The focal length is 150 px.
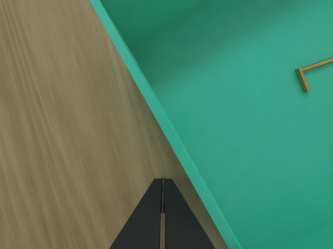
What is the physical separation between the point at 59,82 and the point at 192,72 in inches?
4.54

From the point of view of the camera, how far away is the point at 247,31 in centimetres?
11.6

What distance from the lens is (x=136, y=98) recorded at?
12.4cm

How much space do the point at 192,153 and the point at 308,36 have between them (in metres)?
0.125

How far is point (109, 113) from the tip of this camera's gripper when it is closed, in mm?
73

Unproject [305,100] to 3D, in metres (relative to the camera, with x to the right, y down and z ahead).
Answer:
(0.105, -0.018, 0.111)

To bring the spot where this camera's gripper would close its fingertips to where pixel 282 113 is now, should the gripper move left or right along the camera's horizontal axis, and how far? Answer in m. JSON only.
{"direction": "right", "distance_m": 0.091}

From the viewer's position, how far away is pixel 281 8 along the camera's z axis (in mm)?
114

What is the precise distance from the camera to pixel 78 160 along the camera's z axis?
12.6 cm

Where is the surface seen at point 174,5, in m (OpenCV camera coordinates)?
(0.006, -0.084, 0.105)

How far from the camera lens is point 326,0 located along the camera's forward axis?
0.368 feet

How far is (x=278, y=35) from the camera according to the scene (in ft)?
0.374

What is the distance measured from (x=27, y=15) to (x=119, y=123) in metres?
0.131

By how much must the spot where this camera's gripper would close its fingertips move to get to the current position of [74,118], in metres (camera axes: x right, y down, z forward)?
(-0.077, -0.053, 0.012)

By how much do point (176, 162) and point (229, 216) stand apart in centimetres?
5.6

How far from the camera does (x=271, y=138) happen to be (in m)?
0.112

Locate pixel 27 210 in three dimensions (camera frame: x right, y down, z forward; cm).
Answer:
(-12.1, 7.5, 12.9)

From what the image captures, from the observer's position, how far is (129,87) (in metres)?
0.125

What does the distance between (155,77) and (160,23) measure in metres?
0.040

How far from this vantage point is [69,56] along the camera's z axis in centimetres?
13.0

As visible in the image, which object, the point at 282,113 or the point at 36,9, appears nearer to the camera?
the point at 282,113

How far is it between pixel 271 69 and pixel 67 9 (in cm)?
18.0
